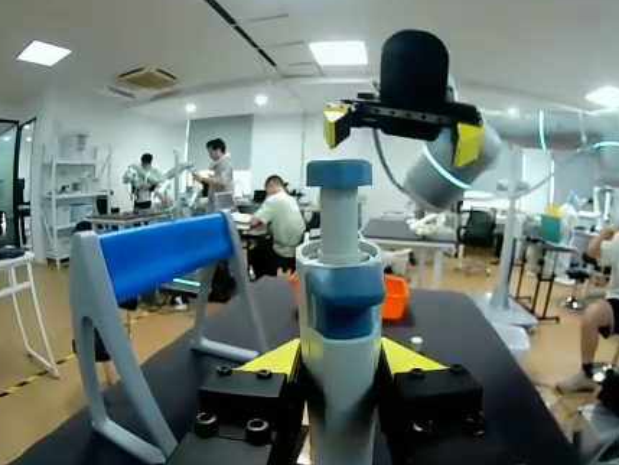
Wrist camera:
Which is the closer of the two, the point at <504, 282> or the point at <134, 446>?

the point at <134, 446>

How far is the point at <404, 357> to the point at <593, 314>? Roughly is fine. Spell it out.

one hundred ninety-three centimetres

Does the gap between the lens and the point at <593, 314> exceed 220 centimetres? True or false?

false

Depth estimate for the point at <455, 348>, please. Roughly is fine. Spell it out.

fifty-six centimetres

